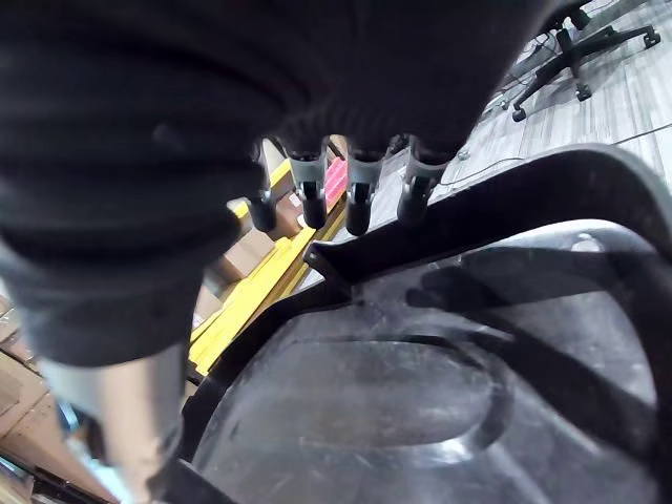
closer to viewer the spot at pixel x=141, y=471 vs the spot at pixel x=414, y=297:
The spot at pixel x=141, y=471
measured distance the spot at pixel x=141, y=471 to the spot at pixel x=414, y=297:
15.3 cm
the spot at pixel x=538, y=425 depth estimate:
11.0 cm
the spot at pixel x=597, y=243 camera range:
14.5 cm
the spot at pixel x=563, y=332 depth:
13.0 cm
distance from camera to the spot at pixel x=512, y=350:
13.5 cm
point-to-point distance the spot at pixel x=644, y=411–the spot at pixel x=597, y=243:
7.3 cm
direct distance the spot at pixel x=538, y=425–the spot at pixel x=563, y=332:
4.1 cm
